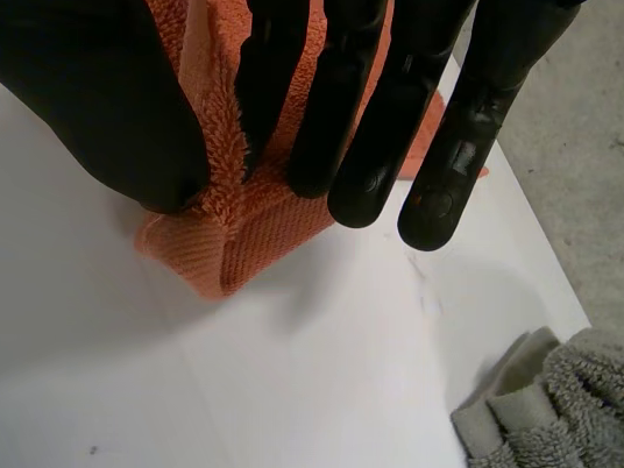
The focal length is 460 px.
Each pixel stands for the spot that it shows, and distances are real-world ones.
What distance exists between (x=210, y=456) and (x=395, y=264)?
142mm

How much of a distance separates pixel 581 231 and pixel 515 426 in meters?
0.426

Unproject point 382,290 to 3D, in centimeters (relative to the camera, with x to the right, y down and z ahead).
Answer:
(3.2, 2.6, 21.5)

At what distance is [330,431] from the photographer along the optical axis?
15.3 centimetres

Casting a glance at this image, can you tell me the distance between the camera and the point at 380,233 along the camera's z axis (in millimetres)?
235

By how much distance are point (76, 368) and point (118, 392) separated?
0.011 metres

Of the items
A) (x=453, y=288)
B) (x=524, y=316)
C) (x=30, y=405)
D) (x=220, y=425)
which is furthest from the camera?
(x=524, y=316)

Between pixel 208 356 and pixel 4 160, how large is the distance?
0.239 feet

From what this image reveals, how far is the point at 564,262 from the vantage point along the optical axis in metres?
0.571

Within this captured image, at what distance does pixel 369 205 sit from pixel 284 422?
2.83 inches

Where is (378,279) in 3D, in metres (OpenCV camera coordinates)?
(0.031, 0.021, 0.216)

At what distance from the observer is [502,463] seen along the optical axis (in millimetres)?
203

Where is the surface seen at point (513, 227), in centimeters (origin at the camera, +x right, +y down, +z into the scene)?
(19.7, -0.6, 45.8)

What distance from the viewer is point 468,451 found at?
21.4cm

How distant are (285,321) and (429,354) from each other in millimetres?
96

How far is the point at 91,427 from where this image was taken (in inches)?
3.85

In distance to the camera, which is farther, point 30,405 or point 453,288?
point 453,288

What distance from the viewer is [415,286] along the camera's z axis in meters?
0.241

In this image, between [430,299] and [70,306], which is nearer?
[70,306]

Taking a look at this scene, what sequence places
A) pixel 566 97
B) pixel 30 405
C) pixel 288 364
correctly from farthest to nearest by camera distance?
pixel 566 97
pixel 288 364
pixel 30 405

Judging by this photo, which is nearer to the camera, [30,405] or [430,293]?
[30,405]

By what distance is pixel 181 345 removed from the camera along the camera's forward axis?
123mm

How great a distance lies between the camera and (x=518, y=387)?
23.6cm
